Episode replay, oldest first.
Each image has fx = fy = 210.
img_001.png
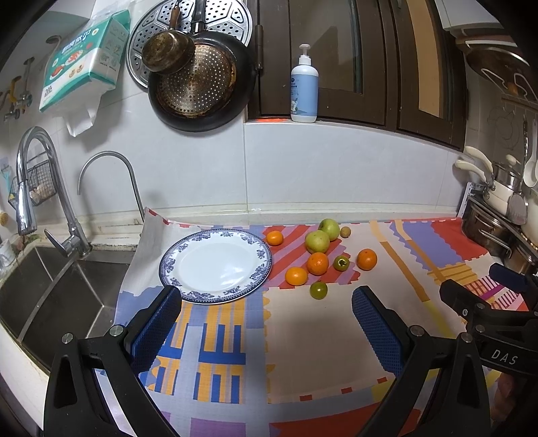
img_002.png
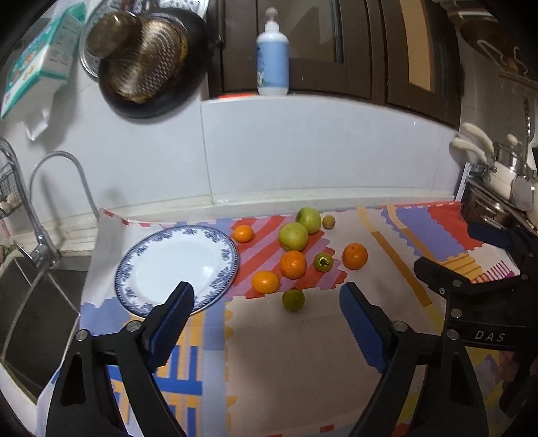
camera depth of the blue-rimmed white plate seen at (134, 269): 12.0 inches
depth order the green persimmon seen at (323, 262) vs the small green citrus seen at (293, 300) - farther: The green persimmon
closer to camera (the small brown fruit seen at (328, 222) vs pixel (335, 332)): Pixel (335, 332)
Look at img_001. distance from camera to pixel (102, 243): 17.9 inches
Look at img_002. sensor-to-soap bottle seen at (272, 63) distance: 10.9 inches
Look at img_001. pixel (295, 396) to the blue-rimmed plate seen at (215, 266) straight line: 10.7 inches
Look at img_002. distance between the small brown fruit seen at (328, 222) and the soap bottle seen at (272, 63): 12.6 inches
